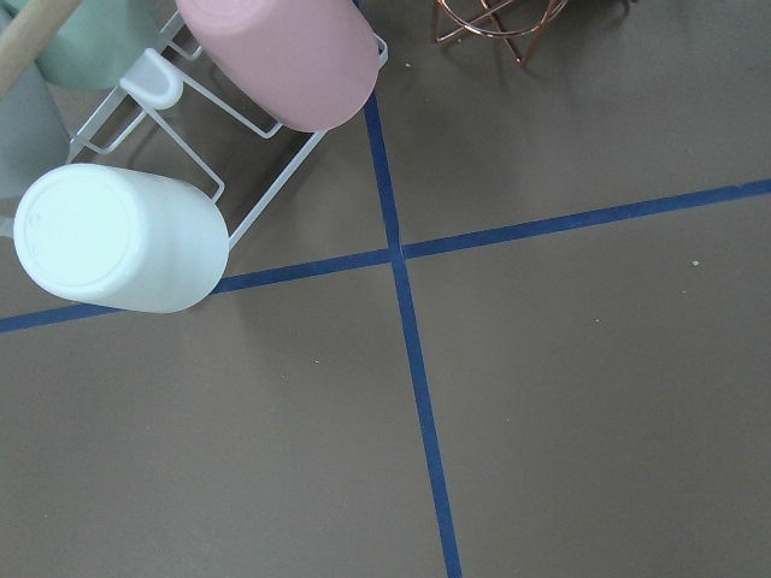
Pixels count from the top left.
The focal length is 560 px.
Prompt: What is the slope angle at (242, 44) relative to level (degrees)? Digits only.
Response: 73

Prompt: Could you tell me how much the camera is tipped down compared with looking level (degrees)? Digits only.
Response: 87

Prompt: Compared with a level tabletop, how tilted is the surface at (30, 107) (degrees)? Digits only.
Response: 89

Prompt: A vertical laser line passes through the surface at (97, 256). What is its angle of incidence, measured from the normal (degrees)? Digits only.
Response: 3

